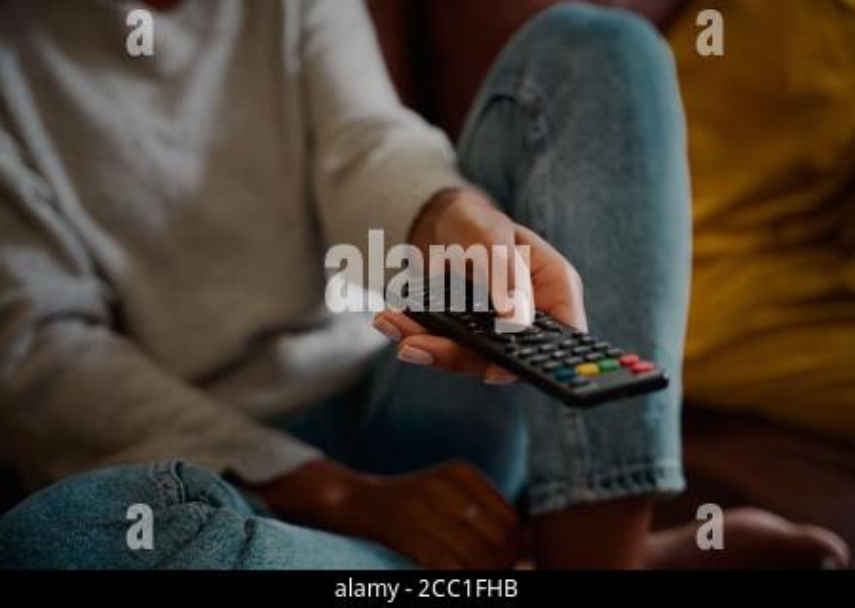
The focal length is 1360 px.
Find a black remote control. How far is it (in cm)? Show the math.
Pixel: (540, 350)
Edges: (398, 301), (662, 388)
Apparent size = √((662 − 398)² + (388 − 301)²) = 278 px
Actual size ≈ 15.0 cm
Depth = focal length × actual size ÷ apparent size = 1360 × 15.0 ÷ 278 = 73.4 cm
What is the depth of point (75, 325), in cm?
96.5
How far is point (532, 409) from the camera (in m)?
0.93
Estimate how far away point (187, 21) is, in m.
1.03
